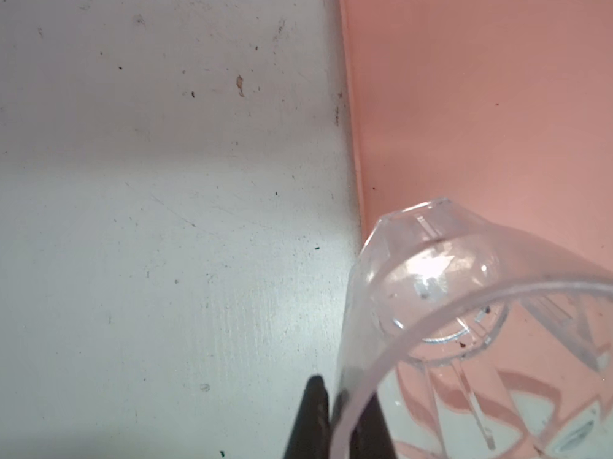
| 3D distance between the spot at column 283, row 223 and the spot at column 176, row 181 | 6 centimeters |
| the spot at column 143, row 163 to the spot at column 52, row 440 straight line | 16 centimeters |
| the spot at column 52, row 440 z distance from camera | 27 centimeters |
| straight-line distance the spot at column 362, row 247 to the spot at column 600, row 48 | 17 centimeters |
